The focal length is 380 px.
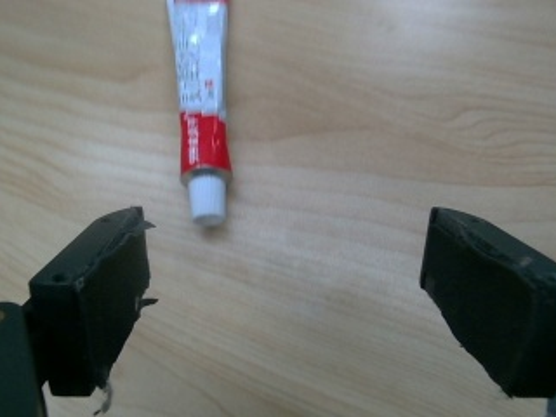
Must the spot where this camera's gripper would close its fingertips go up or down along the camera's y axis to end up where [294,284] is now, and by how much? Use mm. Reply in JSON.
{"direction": "down", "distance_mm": 24}

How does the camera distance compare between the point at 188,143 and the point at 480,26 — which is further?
the point at 480,26

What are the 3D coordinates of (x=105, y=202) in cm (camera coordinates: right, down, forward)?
(-7.5, -0.3, 16.0)

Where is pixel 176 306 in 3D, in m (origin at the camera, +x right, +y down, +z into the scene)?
(-0.040, 0.039, 0.146)

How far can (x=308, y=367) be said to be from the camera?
141mm

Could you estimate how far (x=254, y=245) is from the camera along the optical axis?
6.11 inches

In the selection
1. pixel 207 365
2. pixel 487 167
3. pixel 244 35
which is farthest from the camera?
pixel 244 35

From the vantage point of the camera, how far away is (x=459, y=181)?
167 mm

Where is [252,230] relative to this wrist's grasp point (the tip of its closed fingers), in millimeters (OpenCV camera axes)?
(-12, 3, 45)

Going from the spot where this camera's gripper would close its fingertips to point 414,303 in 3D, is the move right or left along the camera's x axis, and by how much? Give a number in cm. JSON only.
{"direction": "right", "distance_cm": 5.1}

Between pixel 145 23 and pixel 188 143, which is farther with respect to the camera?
pixel 145 23

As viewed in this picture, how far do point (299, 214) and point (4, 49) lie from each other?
0.573 feet

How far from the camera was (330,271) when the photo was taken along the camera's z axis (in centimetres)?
15.2

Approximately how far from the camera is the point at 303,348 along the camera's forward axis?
0.468ft

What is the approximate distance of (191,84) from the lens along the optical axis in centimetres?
16.1

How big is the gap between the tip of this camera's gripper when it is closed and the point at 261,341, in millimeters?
54

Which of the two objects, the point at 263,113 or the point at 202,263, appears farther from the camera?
the point at 263,113

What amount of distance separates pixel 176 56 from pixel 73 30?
0.224 ft

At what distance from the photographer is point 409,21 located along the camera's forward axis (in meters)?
0.195

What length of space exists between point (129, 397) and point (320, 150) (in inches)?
4.93

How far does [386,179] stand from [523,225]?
0.190ft

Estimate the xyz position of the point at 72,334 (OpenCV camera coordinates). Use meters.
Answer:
(-0.036, 0.022, 0.064)

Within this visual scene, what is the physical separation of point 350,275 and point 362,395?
4.3 centimetres

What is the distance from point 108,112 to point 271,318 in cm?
12.1

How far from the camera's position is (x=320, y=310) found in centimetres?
14.7

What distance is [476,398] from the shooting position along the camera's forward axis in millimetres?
139

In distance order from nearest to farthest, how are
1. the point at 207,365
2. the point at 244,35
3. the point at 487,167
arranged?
1. the point at 207,365
2. the point at 487,167
3. the point at 244,35
